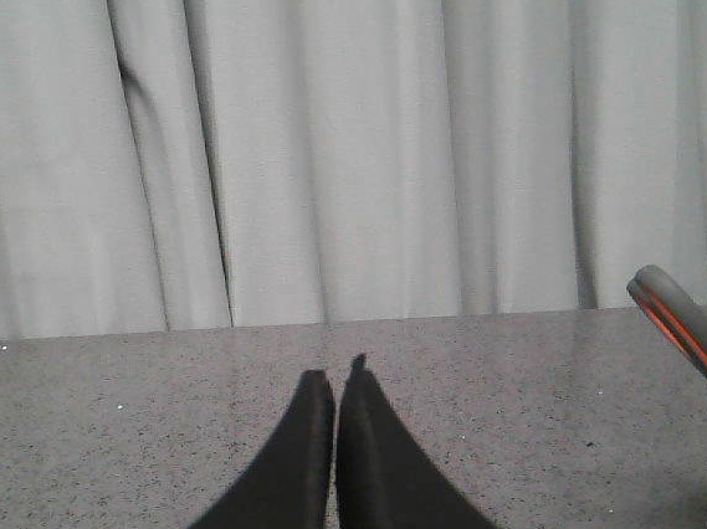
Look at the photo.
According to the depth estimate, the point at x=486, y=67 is 659mm from the camera.
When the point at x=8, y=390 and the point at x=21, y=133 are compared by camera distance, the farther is the point at x=21, y=133.
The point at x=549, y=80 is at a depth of 662mm.
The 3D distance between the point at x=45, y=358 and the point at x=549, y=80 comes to 602mm.
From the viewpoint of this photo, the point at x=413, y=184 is 654mm away.
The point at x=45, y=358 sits 622mm from the camera.
